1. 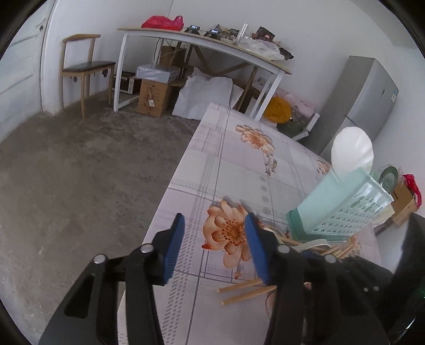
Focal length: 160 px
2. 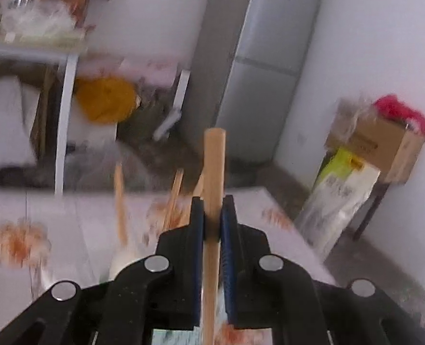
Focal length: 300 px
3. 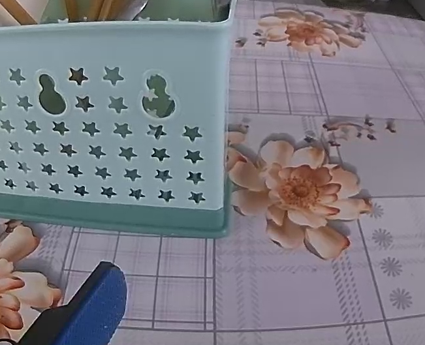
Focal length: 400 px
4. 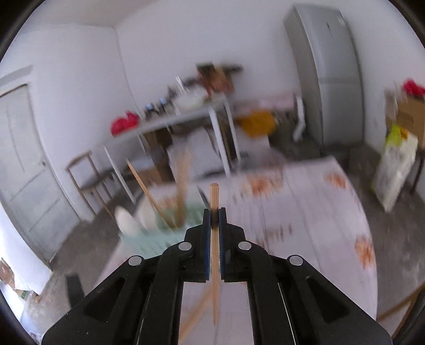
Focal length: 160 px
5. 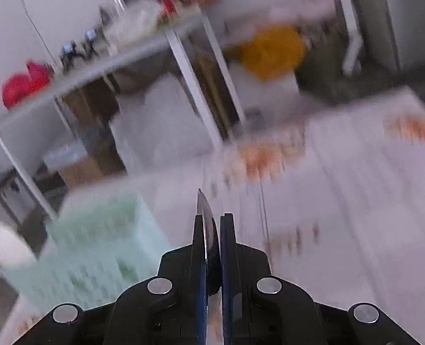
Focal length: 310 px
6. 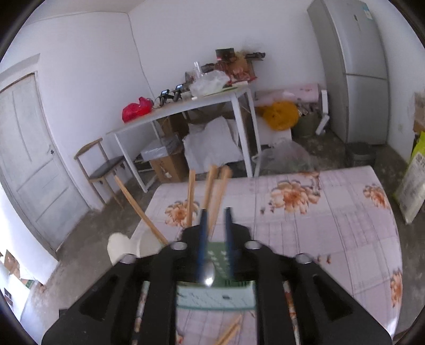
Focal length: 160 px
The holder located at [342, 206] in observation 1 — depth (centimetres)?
15.5 centimetres
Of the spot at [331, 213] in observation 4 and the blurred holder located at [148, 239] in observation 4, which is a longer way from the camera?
The spot at [331, 213] in observation 4
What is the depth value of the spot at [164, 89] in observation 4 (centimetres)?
208.1 centimetres
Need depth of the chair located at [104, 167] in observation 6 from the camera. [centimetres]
143.2 centimetres
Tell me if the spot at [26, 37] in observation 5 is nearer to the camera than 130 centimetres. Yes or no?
No
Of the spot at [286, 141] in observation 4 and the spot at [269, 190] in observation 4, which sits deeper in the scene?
The spot at [286, 141] in observation 4
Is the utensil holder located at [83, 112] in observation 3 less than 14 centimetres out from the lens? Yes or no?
No
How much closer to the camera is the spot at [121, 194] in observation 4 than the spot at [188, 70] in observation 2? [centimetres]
38.3 centimetres
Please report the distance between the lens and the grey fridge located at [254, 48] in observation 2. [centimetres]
177.2 centimetres
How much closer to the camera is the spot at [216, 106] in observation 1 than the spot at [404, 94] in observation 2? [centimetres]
94.6 centimetres
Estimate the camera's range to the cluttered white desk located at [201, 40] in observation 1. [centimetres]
68.9 centimetres
